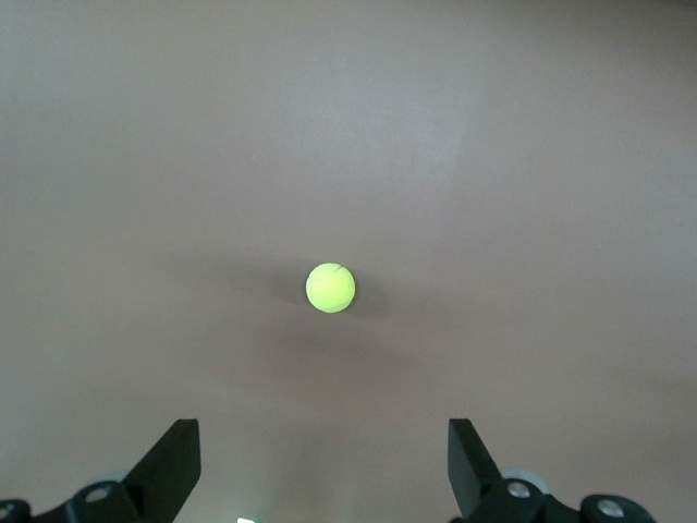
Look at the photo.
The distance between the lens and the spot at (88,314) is 0.615 m.
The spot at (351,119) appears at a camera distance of 0.556 m.
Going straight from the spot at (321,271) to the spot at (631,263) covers 0.426 m.
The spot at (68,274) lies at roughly 0.605 m from the camera.
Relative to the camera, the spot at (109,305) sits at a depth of 0.612 m.
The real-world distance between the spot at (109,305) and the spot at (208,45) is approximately 0.389 m.
